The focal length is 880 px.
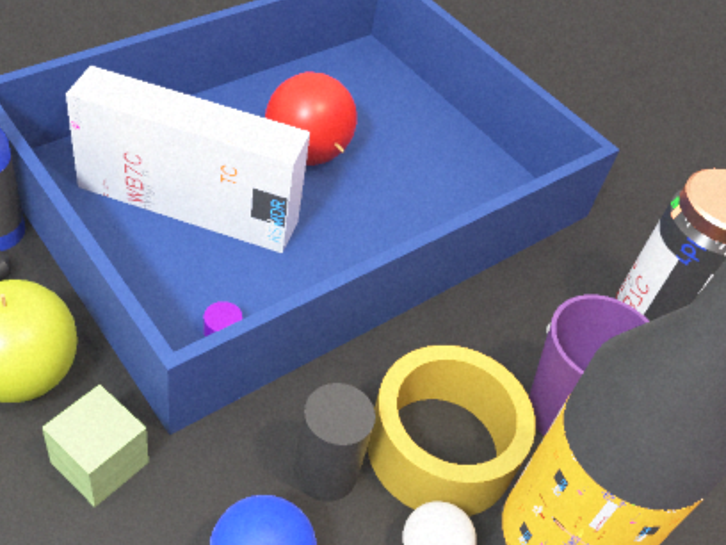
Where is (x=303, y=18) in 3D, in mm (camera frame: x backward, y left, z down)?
(-805, 55, -233)

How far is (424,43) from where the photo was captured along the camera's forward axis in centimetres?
82.2

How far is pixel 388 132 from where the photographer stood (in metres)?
0.79

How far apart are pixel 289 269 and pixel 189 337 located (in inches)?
3.84

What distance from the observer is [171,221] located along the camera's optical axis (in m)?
0.68

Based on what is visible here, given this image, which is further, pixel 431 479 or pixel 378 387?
pixel 378 387

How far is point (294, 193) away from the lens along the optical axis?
2.112 ft

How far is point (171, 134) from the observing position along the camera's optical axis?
2.022 feet

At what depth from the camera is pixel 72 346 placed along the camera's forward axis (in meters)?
0.55

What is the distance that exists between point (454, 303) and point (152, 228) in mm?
239

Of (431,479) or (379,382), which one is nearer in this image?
(431,479)

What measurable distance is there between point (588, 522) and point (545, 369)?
5.77 inches

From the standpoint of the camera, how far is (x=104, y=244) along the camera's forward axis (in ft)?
2.14

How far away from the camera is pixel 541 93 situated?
2.411 feet

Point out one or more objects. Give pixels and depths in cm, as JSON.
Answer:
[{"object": "box", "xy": [187, 157], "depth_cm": 62.8}, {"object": "ball", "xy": [440, 538], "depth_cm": 50.3}]

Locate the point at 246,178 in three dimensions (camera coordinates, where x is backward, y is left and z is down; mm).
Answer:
(-627, 84, -67)

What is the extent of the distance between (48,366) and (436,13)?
470 millimetres
